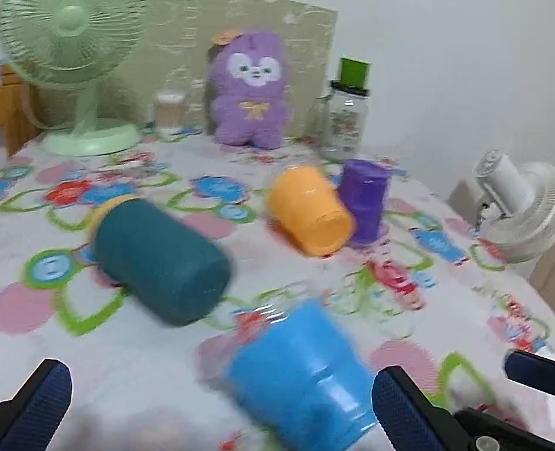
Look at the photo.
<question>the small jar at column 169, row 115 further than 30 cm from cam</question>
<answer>Yep</answer>
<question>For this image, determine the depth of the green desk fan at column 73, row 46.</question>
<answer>Approximately 37.8 cm</answer>
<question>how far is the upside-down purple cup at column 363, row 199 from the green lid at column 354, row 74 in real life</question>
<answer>Approximately 31.4 cm</answer>
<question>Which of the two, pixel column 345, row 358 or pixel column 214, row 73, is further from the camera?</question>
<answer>Pixel column 214, row 73</answer>
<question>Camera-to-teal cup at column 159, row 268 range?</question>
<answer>Approximately 22.4 cm</answer>
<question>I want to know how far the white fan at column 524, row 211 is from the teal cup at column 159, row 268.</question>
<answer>Approximately 86.1 cm</answer>
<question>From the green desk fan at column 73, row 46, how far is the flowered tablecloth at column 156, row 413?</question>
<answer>Approximately 44.5 cm</answer>
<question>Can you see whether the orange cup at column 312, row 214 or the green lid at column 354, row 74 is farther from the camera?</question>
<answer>The green lid</answer>
